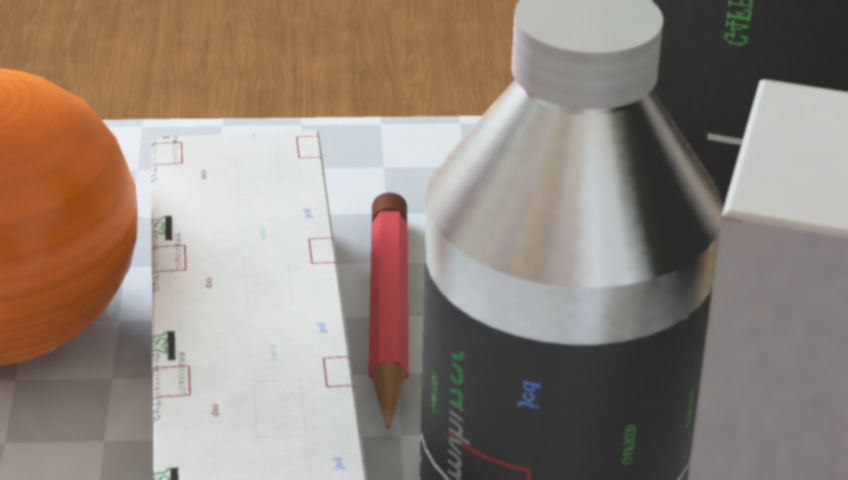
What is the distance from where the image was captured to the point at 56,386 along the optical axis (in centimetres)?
53.4

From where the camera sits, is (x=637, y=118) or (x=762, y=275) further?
(x=637, y=118)

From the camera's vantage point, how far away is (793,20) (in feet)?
1.509

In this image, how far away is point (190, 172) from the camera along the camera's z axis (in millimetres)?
557

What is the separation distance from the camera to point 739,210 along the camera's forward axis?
28.6 centimetres

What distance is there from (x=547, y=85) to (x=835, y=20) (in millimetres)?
97

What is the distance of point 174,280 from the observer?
51.5 centimetres

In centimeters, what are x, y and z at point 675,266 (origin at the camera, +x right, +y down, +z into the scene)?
(5.2, 0.5, 40.9)

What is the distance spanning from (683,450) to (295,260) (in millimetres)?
126

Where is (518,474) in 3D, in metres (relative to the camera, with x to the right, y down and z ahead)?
(0.021, 0.051, 0.435)

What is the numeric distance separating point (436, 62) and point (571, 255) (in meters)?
1.589

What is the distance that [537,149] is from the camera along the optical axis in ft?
1.327

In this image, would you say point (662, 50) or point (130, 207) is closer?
point (662, 50)

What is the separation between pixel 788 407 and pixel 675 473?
149mm

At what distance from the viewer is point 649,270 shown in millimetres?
406

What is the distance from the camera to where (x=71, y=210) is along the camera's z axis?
1.654ft

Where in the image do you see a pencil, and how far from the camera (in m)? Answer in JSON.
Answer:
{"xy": [389, 301], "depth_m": 0.551}
